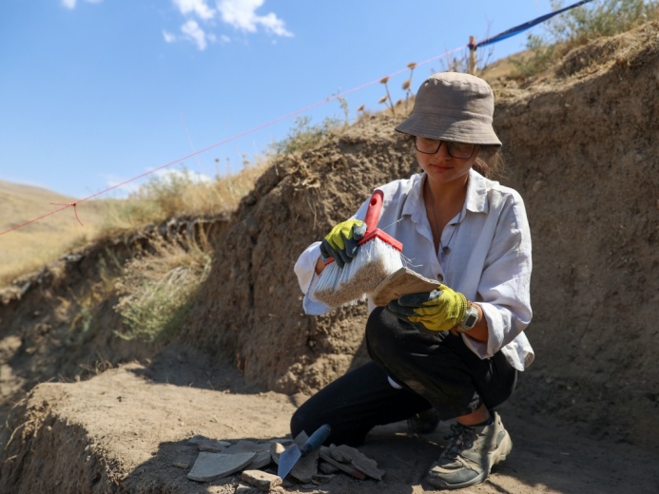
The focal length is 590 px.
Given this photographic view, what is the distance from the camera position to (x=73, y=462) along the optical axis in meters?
3.02

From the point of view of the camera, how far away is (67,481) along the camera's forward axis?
3034mm

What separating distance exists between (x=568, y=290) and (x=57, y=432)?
10.5 ft

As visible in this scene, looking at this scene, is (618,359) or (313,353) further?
(313,353)

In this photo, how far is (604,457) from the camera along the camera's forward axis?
9.89 ft

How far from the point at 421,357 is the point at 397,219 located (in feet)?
2.05

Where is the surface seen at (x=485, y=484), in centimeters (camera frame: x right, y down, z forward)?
(65, 100, 248)

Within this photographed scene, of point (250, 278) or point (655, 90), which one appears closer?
point (655, 90)

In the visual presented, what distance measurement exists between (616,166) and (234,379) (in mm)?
3018

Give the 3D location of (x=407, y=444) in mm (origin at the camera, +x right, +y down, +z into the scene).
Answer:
(385, 975, 2923)

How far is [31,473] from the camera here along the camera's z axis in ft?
11.8

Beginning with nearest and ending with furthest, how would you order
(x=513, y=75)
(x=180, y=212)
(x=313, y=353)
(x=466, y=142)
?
(x=466, y=142) < (x=313, y=353) < (x=513, y=75) < (x=180, y=212)

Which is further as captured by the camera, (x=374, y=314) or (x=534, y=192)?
(x=534, y=192)

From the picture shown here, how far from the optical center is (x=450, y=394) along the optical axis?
7.85 feet

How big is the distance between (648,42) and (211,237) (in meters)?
4.94

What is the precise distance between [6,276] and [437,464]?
351 inches

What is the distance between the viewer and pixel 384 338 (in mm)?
2386

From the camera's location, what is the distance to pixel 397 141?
4.62m

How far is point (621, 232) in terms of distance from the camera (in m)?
3.66

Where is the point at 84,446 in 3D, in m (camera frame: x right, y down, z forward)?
(-1.23, 1.00, 2.97)

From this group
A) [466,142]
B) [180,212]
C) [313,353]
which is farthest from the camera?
[180,212]

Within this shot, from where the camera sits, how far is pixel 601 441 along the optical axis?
3266 mm

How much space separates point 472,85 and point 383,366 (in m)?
1.21
